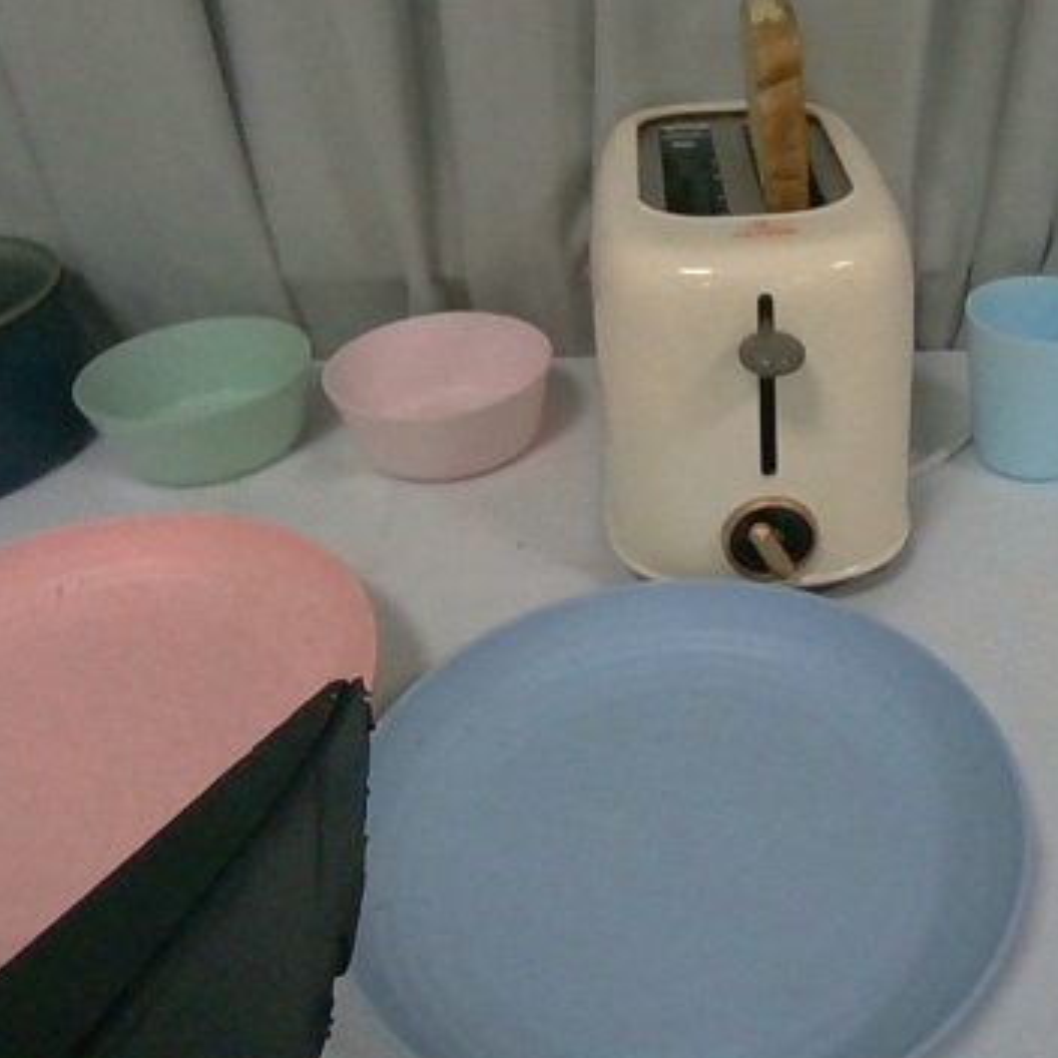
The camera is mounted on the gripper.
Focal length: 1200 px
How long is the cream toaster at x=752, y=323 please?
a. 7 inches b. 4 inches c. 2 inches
a
